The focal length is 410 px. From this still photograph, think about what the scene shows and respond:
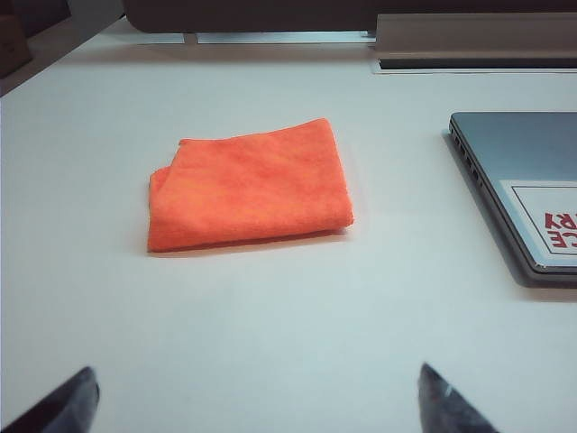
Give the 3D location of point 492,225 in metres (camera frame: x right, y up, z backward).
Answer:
(0.153, -0.006, -0.320)

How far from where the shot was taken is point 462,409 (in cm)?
8.1

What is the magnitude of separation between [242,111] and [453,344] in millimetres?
372

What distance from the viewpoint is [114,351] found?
23.9cm

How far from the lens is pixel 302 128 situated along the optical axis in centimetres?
41.2

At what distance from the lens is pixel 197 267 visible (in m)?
0.292

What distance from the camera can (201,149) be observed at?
0.400m

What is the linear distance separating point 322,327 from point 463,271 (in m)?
0.109

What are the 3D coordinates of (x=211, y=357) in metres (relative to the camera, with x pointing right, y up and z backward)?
(-0.048, -0.080, -0.234)

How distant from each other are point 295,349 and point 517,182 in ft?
0.740

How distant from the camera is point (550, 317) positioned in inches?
9.81

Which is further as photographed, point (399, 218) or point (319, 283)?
point (399, 218)

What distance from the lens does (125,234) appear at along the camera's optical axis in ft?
1.063

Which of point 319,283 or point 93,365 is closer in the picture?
point 93,365

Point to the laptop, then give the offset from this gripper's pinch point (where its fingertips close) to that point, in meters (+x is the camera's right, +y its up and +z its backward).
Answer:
(523, 193), offset (0.184, 0.056, -0.221)

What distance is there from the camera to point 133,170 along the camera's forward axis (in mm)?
402

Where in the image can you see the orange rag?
(250, 185)

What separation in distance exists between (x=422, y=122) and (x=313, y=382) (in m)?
0.344

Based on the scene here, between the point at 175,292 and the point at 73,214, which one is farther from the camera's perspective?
the point at 73,214
